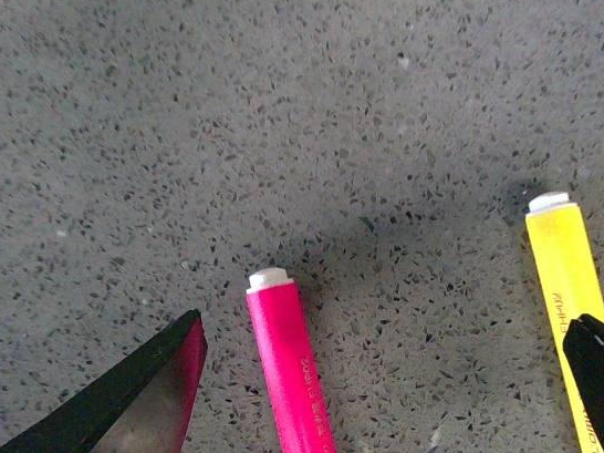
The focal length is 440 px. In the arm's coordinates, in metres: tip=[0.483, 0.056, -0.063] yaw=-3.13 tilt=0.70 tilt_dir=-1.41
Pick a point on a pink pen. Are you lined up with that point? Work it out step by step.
Pink pen: pixel (273, 296)
Spot straight below the gripper: (378, 316)
Error right in the image ≈ -0.030 m
Error up in the image ≈ 0.005 m
Image right, in the arm's axes = (cos(yaw), sin(yaw)) = (cos(-3.13), sin(-3.13)) = (-1.000, -0.012)
Image up, in the arm's axes = (-sin(yaw), cos(yaw)) = (0.012, -1.000)
Move = error right × image right + error up × image up = -0.030 × (-1.000, -0.012) + 0.005 × (0.012, -1.000) = (0.030, -0.005) m
Target = tip + move = (0.483, 0.056) + (0.030, -0.005) = (0.513, 0.051) m
Length of the move = √(0.030² + (-0.005)²) = 0.030 m
Lined up (within 0.02 m)? 0.030 ≥ 0.02, so no
